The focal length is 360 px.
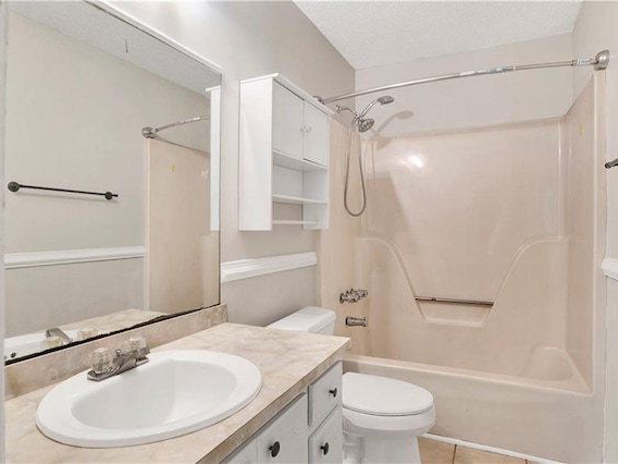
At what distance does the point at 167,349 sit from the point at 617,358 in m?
1.68

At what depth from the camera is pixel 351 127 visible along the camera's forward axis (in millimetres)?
2598

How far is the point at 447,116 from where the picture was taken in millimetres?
2731

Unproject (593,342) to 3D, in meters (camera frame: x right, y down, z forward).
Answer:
(1.32, 0.51, 1.64)

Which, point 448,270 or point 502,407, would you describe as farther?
point 448,270

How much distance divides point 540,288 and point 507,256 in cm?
29

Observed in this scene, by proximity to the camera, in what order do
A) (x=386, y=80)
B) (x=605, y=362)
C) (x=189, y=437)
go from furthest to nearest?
(x=386, y=80) → (x=605, y=362) → (x=189, y=437)

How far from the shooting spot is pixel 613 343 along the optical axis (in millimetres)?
1448

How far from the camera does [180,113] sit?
51.3 inches

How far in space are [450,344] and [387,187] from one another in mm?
1267

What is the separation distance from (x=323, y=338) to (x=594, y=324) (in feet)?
4.40

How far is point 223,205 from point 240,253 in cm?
24

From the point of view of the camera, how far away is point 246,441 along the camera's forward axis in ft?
2.44

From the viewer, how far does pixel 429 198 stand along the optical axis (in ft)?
9.08

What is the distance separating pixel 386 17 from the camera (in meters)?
2.25

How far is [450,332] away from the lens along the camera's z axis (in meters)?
2.57

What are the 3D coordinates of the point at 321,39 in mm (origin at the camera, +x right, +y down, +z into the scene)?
(86, -1294, 2427)

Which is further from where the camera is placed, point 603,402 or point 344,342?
point 603,402

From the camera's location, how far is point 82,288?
1.00m

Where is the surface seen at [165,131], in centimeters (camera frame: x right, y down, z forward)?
(-49, -34, 124)

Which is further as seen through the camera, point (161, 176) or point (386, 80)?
point (386, 80)

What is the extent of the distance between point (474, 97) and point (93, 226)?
8.68 feet

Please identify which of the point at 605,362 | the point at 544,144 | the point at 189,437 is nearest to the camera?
the point at 189,437
